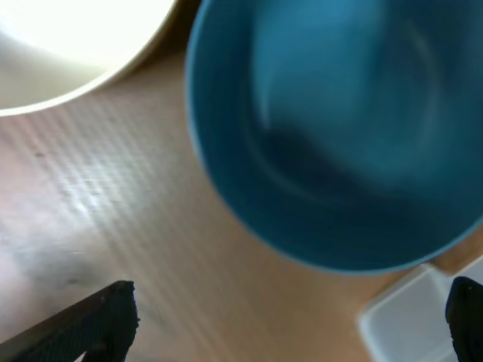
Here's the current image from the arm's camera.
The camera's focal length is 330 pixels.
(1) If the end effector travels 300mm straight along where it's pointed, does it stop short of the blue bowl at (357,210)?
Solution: no
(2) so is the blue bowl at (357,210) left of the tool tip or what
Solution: no
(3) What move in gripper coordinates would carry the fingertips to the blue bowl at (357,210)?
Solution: right by 49mm, then down by 41mm, then forward by 117mm
